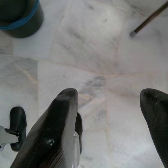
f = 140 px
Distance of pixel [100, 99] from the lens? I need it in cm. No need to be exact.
70 cm
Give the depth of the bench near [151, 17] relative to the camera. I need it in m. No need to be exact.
0.67 m
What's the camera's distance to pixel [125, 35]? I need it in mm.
741 mm
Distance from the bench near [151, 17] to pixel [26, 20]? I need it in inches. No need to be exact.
22 in
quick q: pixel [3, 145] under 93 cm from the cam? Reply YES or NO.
YES
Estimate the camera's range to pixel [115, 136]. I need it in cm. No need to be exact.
68 cm
